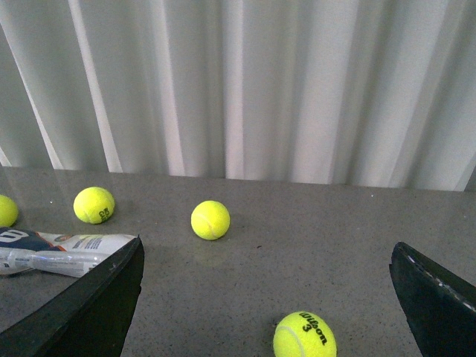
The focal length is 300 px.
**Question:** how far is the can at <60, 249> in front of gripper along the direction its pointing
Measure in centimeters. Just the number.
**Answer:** 21.9

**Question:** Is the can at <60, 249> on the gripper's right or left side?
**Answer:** left

